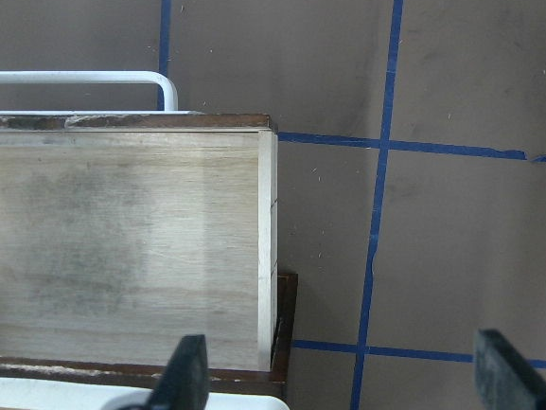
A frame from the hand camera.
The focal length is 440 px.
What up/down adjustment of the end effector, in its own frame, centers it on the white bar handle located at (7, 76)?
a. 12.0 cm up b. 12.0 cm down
a. 12.0 cm up
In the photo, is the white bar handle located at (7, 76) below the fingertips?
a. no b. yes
a. no
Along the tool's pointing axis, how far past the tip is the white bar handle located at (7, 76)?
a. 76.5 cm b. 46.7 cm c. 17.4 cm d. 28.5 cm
c. 17.4 cm
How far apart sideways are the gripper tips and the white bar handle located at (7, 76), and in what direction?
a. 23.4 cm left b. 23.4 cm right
a. 23.4 cm left
